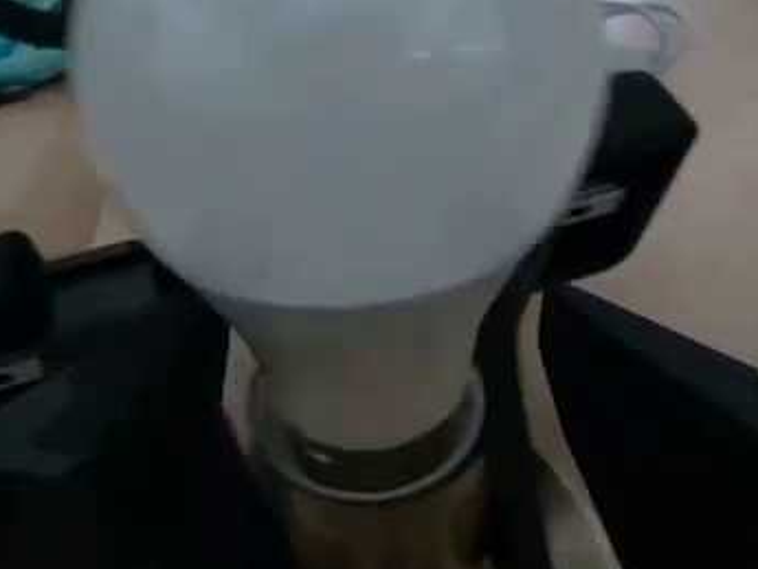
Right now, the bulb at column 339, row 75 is 0.058 meters from the gripper tips.
